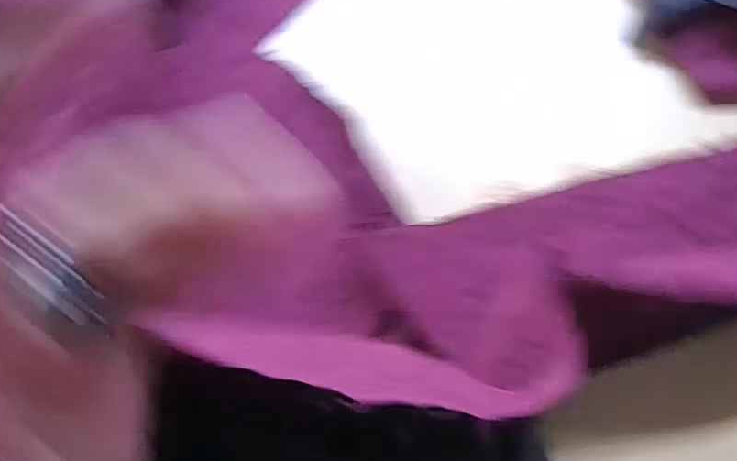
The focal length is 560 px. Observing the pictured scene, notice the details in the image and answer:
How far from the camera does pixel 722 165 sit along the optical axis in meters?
0.266

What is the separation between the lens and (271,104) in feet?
0.917

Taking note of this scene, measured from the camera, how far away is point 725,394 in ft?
0.776

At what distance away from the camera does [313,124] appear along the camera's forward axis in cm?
27.7
